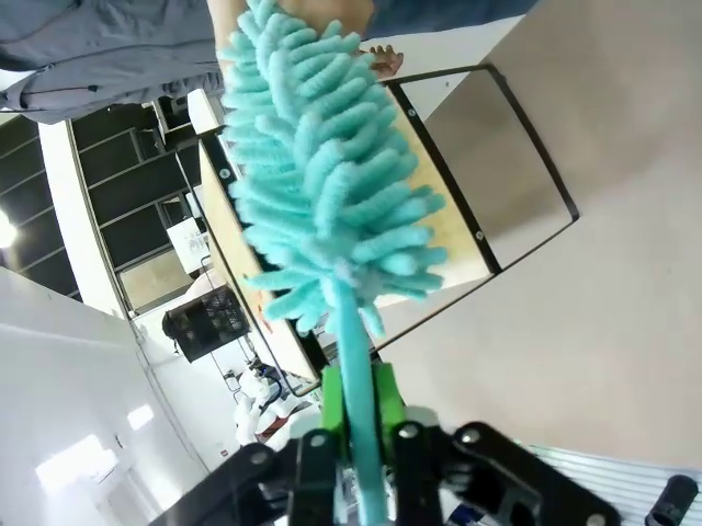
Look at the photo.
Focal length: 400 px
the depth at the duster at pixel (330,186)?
Approx. 0.13 m.
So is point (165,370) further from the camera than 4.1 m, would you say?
Yes.
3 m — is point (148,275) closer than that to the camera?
No.
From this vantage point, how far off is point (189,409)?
Approx. 5.42 m.
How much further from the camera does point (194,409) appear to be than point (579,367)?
Approx. 4.97 m.
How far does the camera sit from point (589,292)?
Approx. 0.43 m.
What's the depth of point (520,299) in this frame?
Approx. 0.54 m.
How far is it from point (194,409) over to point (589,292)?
Approx. 6.08 m.
